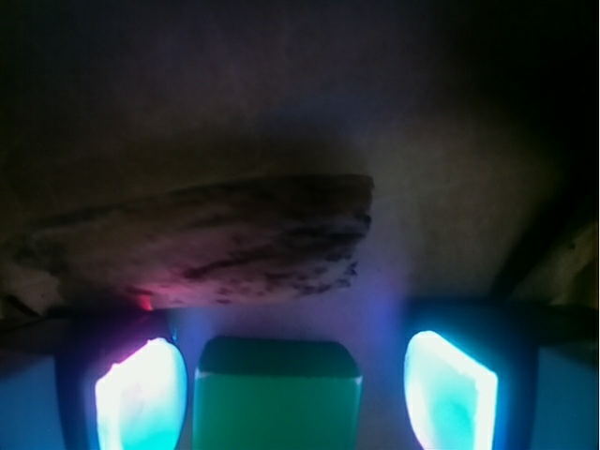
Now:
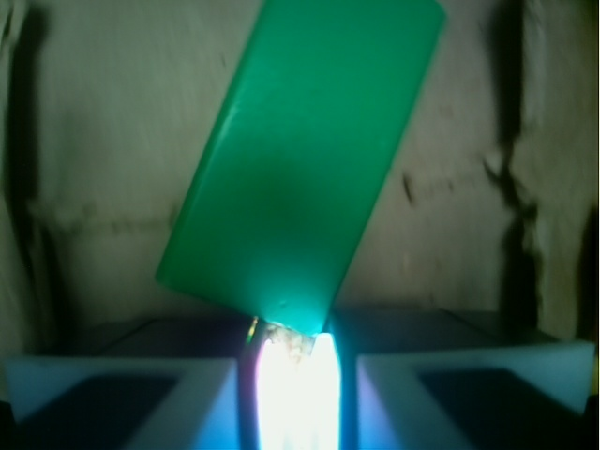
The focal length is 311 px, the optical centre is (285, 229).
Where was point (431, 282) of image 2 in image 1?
out of view
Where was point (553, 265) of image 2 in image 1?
out of view
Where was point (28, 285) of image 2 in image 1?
out of view
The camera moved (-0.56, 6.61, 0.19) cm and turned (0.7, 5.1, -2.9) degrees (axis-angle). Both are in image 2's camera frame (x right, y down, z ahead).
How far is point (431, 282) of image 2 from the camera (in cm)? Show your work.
In image 1: out of view, so can't triangulate
Depth ≈ 7.2 cm
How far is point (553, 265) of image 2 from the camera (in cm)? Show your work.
In image 1: out of view, so can't triangulate
Depth ≈ 7.6 cm
